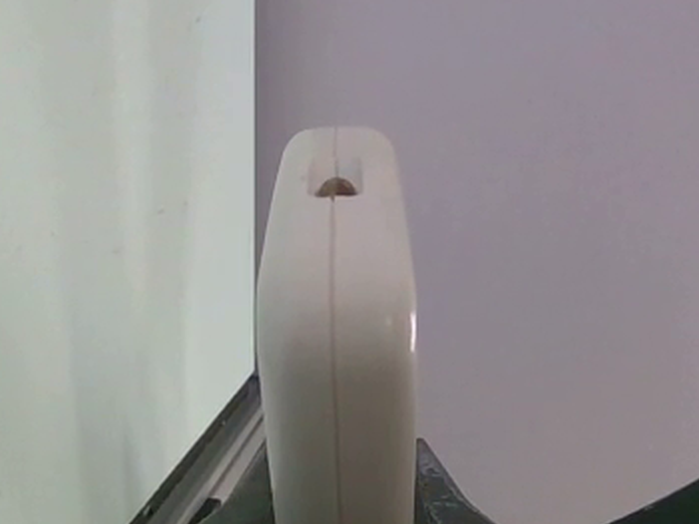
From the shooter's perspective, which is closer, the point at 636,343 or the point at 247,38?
the point at 247,38

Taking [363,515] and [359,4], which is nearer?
[363,515]

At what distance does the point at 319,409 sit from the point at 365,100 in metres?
0.645

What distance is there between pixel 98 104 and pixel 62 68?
36 millimetres

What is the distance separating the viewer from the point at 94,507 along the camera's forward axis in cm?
40.5

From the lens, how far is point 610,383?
28.08 inches

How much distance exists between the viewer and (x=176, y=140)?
19.16 inches

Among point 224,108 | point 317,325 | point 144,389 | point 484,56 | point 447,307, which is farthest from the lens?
point 447,307

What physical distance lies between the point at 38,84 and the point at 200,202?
0.210 meters

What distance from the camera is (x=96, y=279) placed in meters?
0.394

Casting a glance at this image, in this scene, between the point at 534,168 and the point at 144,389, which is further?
the point at 534,168

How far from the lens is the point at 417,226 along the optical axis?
0.722m

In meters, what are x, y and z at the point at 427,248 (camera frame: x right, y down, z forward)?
(0.072, -0.012, 0.724)

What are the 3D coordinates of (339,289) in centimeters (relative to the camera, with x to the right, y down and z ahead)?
(-0.1, 0.3, 8.1)

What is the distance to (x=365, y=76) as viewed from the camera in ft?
2.305

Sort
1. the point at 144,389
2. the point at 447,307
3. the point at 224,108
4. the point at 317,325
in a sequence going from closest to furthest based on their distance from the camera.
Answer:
the point at 317,325 < the point at 144,389 < the point at 224,108 < the point at 447,307

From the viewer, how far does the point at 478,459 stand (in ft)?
2.470

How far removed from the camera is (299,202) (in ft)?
0.310

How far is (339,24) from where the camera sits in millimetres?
697

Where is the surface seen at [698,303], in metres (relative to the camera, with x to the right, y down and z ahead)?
(0.310, 0.037, 0.685)

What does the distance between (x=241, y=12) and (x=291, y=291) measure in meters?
0.564

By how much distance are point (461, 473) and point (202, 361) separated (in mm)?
324
